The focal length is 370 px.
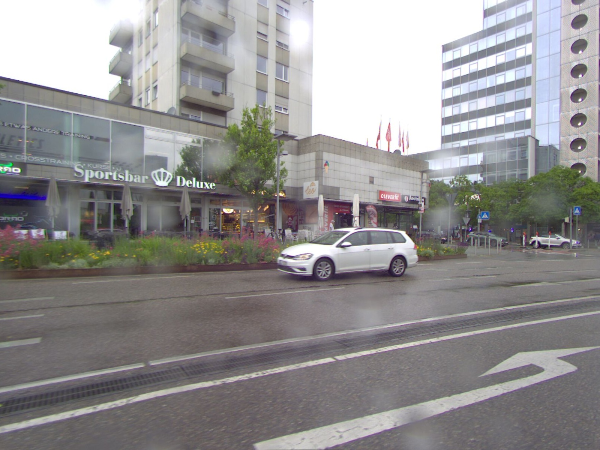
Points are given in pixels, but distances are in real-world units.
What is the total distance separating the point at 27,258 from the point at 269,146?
15.3m

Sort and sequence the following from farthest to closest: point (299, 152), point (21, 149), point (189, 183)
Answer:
point (299, 152) > point (189, 183) > point (21, 149)

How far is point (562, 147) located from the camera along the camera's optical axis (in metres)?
55.1

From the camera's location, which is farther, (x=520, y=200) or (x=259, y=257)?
(x=520, y=200)

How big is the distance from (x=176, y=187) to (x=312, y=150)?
10.3 m

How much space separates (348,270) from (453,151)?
6468 centimetres

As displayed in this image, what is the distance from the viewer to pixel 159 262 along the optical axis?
10764 mm

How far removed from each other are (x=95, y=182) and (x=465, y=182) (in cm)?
5689

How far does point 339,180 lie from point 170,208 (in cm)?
1327

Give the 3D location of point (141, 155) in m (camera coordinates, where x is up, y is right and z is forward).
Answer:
(3.97, -9.44, 22.24)

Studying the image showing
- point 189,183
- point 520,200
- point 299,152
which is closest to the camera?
point 189,183

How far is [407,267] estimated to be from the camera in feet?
37.7

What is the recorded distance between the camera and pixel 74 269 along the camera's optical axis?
990 centimetres

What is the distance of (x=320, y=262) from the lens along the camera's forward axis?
10.1m

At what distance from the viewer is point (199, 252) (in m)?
11.7

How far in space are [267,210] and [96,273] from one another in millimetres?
20516

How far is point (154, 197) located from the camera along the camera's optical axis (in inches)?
904

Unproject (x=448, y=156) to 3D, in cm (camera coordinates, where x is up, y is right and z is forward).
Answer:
(1227, 2771, 6858)

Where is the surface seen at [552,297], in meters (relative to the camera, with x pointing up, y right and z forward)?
(-1.46, 5.30, 7.63)

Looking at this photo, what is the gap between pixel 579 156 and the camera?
2106 inches

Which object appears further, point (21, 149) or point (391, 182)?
point (391, 182)

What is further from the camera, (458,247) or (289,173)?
(289,173)

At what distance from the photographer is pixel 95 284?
27.6ft
